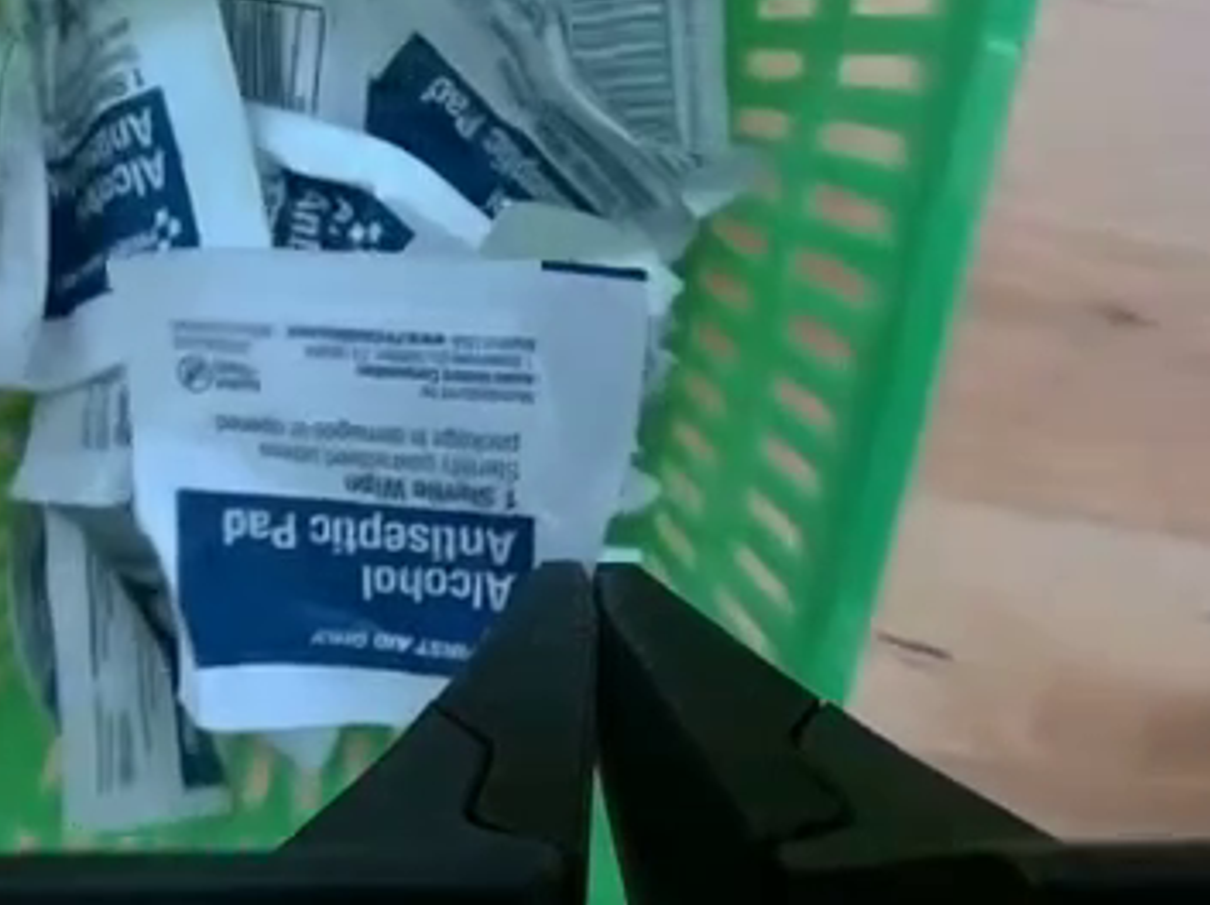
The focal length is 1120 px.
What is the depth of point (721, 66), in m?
0.135
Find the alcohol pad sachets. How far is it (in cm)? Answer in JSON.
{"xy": [347, 474], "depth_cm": 11.3}
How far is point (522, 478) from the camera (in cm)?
11.0
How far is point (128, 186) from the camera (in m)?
0.114
